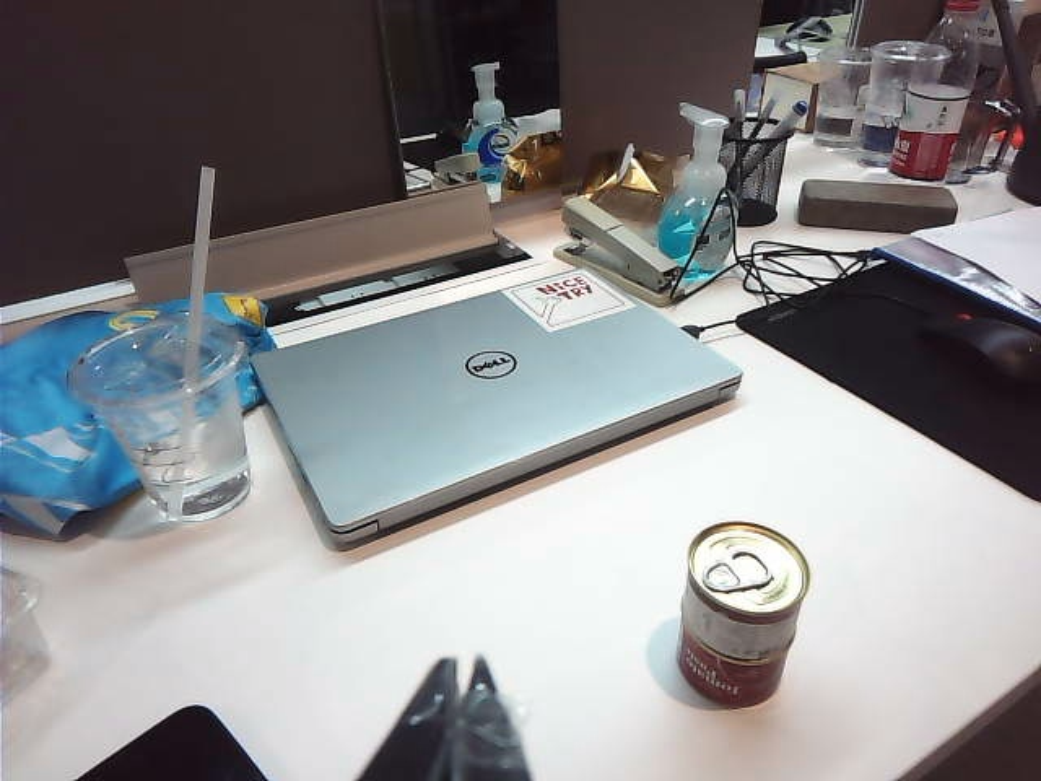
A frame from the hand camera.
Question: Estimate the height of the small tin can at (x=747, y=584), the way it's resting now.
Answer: 7.1 centimeters

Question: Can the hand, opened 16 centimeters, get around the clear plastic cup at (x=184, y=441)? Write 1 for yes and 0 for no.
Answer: 1

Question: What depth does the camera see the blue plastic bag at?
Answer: 47.2 centimeters

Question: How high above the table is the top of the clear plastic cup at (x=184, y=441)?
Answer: 10.8 centimeters

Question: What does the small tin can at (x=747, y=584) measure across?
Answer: 4.9 centimeters

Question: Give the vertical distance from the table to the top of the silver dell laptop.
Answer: 2.2 centimeters

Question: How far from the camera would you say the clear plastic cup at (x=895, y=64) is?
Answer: 93.2 centimeters

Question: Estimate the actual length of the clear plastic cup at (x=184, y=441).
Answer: 12.1 centimeters

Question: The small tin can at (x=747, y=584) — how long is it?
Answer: 8.7 centimeters

